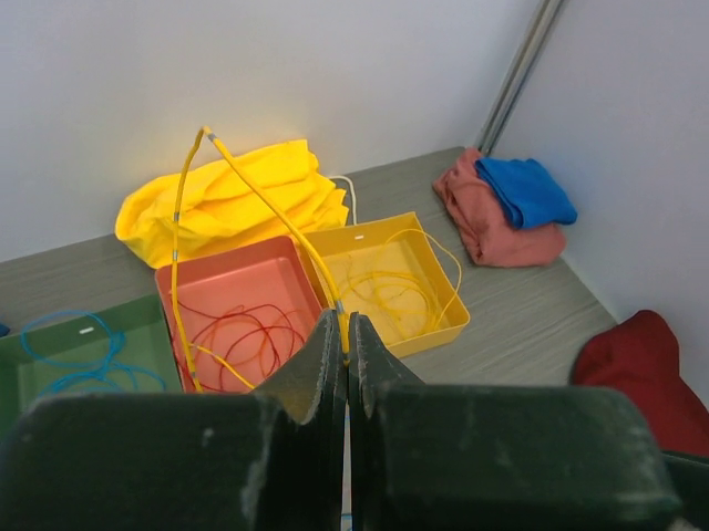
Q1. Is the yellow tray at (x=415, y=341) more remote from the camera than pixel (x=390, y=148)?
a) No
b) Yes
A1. a)

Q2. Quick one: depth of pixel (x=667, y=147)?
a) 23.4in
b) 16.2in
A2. a)

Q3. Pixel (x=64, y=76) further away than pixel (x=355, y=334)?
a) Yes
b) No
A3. a)

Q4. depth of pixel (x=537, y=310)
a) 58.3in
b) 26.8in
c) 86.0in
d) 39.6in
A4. b)

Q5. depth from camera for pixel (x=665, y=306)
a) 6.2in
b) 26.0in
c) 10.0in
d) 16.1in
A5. b)

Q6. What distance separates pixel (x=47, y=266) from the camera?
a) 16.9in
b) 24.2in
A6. b)

